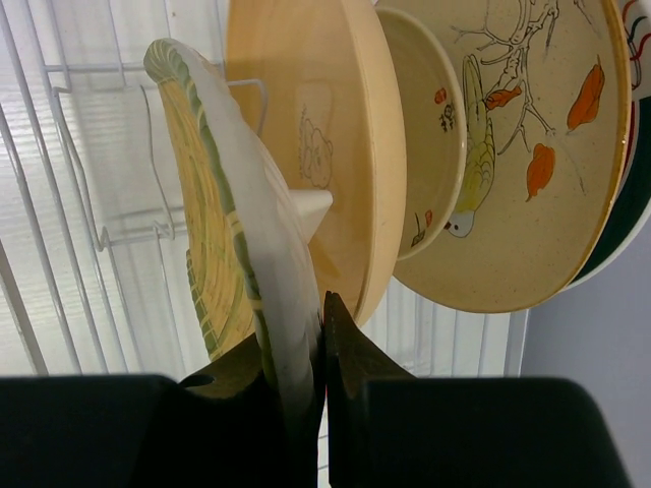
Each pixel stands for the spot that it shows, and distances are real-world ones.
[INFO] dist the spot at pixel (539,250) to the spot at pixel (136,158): 260 mm.
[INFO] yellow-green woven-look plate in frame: 1.
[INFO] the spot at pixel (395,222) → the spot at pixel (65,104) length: 241 mm.
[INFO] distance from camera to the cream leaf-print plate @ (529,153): 203 mm.
